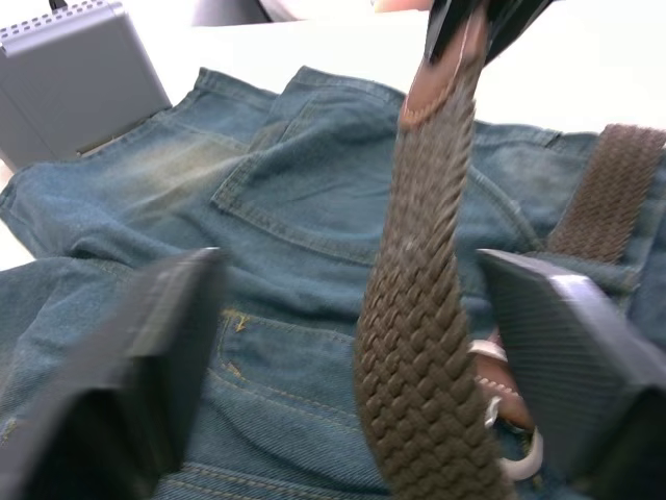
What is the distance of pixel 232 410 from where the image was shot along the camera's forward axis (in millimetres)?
198

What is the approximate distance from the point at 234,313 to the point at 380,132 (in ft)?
0.684

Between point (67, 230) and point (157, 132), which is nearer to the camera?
point (67, 230)

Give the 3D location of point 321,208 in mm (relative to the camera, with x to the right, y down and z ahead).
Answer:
(-10, -29, 317)

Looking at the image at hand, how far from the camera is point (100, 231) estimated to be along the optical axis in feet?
1.039

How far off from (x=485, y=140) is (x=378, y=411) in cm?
29.2

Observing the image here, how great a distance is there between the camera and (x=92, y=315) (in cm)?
25.9

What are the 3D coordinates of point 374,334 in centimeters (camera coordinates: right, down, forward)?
(0.9, 2.0, 9.1)

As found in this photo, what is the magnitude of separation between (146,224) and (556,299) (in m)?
0.324

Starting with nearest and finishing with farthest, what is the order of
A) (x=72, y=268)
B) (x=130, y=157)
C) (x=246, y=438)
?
(x=246, y=438)
(x=72, y=268)
(x=130, y=157)

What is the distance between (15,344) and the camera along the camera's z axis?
276 millimetres

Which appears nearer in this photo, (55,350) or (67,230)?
(55,350)

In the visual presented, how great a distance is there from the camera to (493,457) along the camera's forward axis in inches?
2.78

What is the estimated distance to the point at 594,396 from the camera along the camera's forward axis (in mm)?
60

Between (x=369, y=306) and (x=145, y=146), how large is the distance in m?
0.438

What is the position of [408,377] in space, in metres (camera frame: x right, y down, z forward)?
(0.015, 0.026, 0.081)

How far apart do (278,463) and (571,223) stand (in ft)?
0.653

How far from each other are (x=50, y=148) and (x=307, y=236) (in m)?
0.355

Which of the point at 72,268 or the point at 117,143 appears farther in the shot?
the point at 117,143

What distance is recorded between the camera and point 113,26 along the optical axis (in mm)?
440

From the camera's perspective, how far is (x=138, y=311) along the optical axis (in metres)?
0.063

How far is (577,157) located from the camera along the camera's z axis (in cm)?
27.2

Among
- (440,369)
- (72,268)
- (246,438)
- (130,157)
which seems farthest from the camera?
(130,157)
